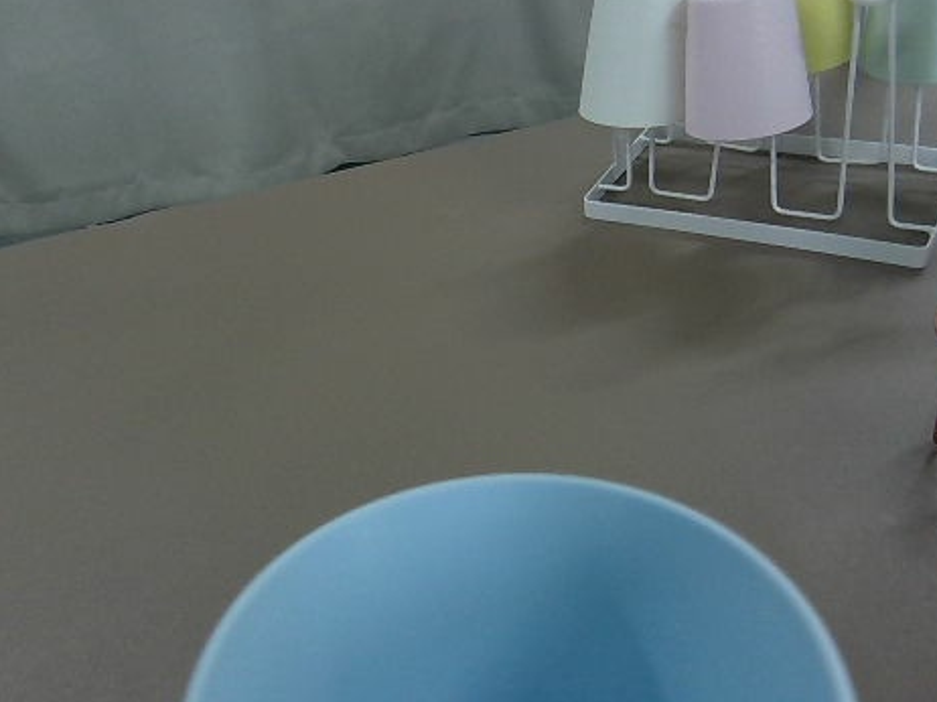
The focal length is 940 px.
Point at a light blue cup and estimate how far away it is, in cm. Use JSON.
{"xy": [491, 652], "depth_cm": 15.9}
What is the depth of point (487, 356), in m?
0.568
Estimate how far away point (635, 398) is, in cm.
51.7
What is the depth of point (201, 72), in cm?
130.7
